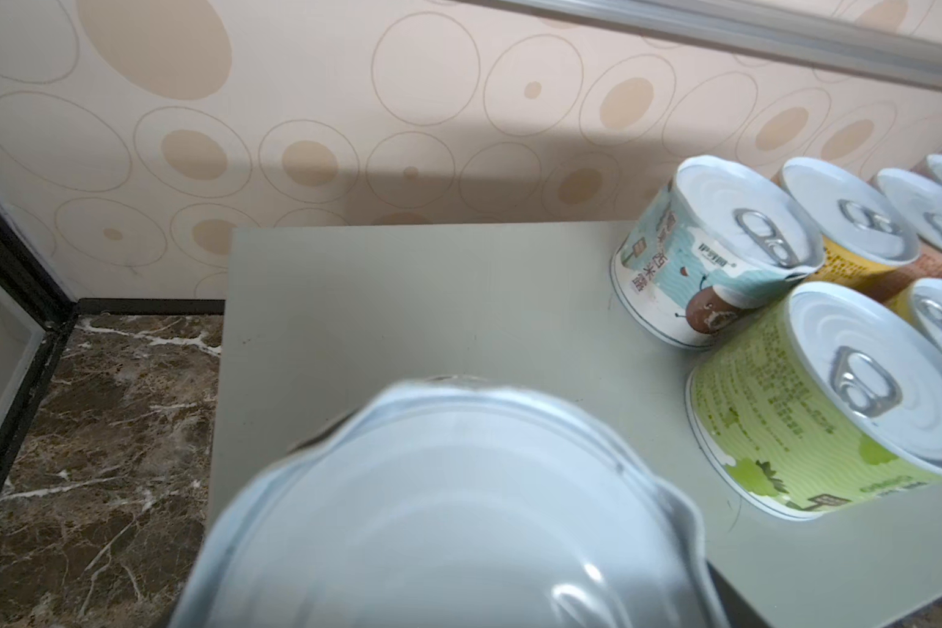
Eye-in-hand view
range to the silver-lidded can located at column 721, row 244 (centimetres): 17.8
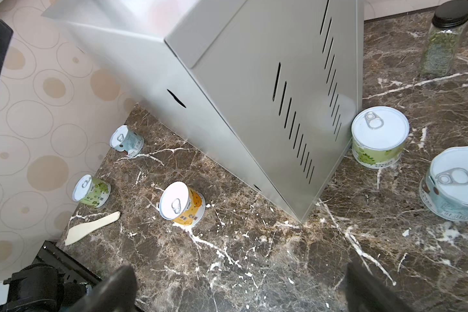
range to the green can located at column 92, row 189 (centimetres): 60.9
